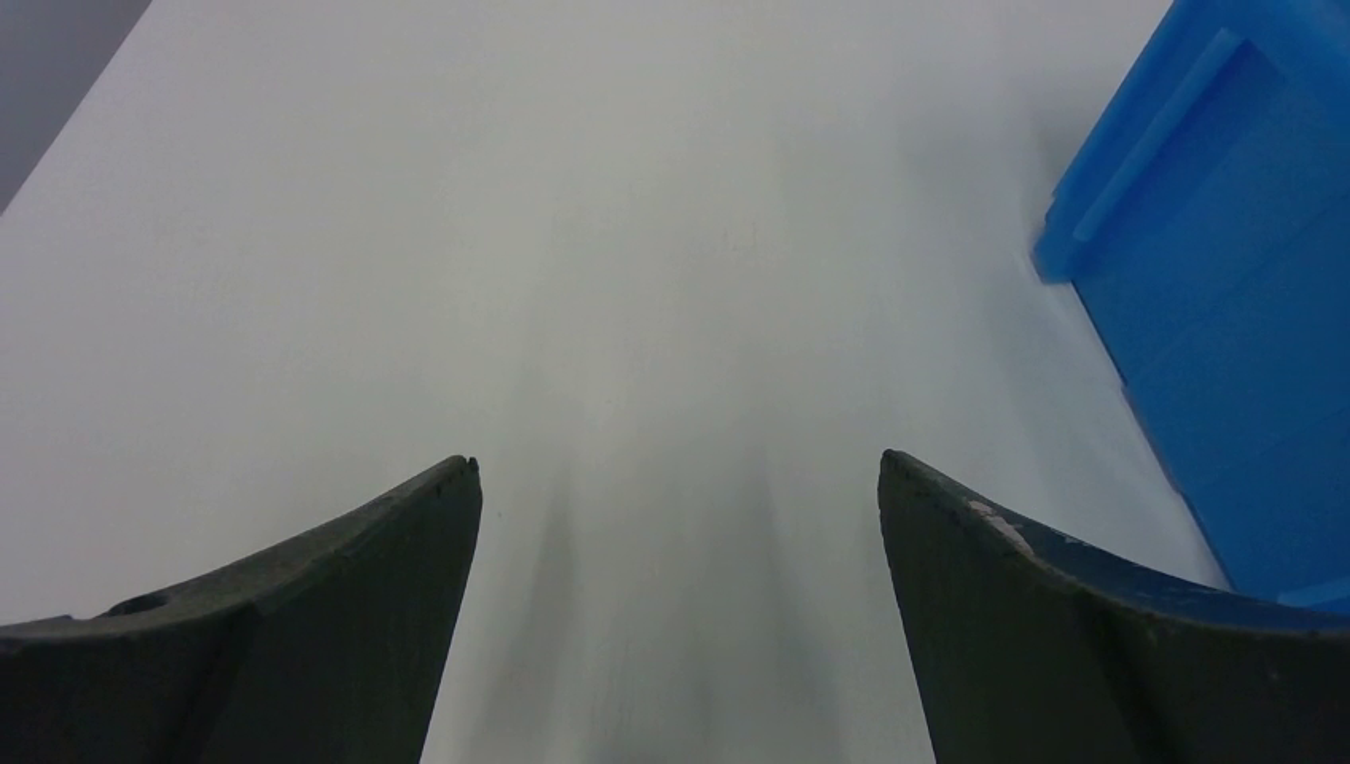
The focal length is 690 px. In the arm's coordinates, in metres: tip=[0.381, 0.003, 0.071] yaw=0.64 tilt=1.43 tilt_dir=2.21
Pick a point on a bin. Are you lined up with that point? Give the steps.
Bin: pixel (1197, 218)
Going straight down, the gripper lands at: (683, 555)
Offset right in the picture ≈ 0.146 m
Offset up in the picture ≈ 0.076 m
Picture right, in the arm's axes = (cos(yaw), sin(yaw)) = (cos(0.64), sin(0.64)) = (0.802, 0.597)
Picture up, in the arm's axes = (-sin(yaw), cos(yaw)) = (-0.597, 0.802)
Move = offset right × picture right + offset up × picture up = 0.146 × (0.802, 0.597) + 0.076 × (-0.597, 0.802) = (0.072, 0.148) m
Target = tip + move = (0.381, 0.003) + (0.072, 0.148) = (0.453, 0.151) m
Length of the move = √(0.072² + 0.148²) = 0.165 m
Lined up (within 0.02 m)? 0.165 ≥ 0.02, so no
